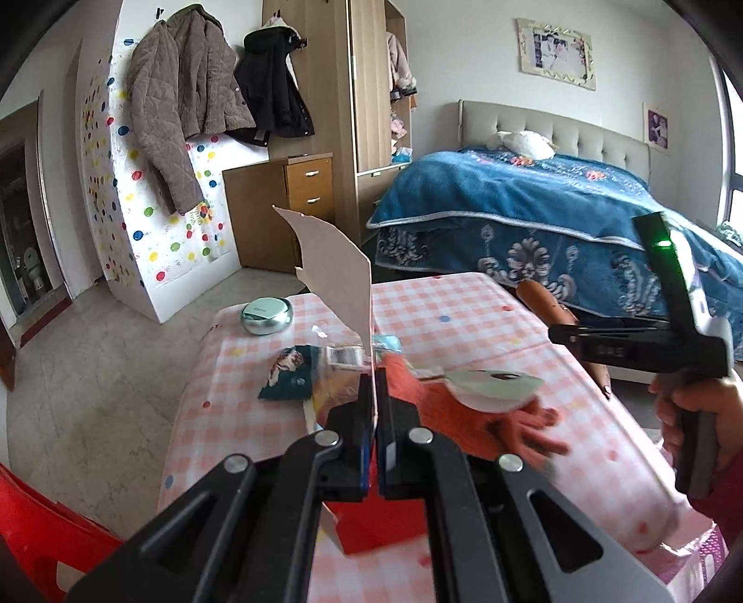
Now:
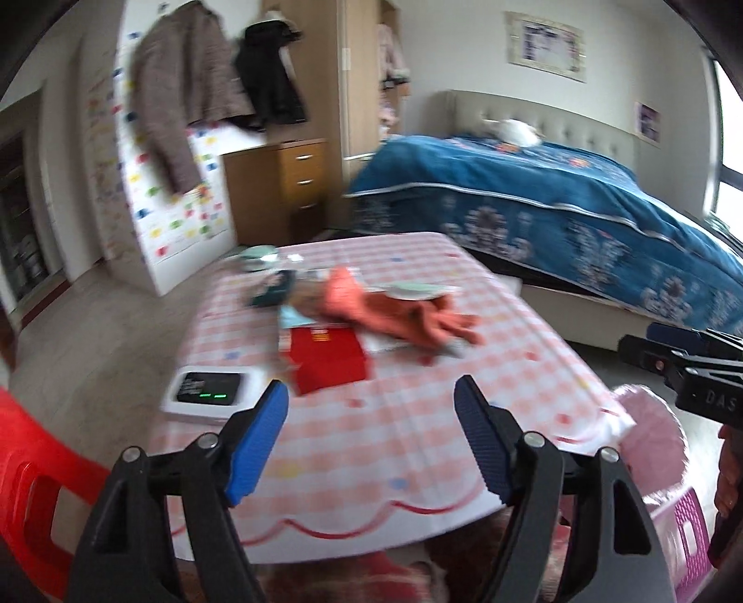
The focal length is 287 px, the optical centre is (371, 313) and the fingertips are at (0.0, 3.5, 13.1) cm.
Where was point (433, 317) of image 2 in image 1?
[518, 428]
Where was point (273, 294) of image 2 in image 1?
[291, 385]
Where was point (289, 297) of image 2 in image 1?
[315, 392]
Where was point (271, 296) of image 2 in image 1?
[288, 387]
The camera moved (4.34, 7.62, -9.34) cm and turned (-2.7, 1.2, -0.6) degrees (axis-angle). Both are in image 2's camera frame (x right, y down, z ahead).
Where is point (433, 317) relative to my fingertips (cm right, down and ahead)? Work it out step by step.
In image 1: (518, 428)
Lens distortion: too large to triangulate
Estimated depth ≈ 27.1 cm
Right of the camera = (x − centre x) × depth / focal length = (433 − 371) × 27.1 / 287 = 5.9 cm
Down from the camera = (y − centre y) × depth / focal length = (317 − 313) × 27.1 / 287 = 0.4 cm
Offset = (right, down, depth) − fingertips = (5.9, 0.4, 27.1) − (0.0, 3.5, 13.1) = (5.9, -3.1, 14.0) cm
Is that point where the fingertips would close? no
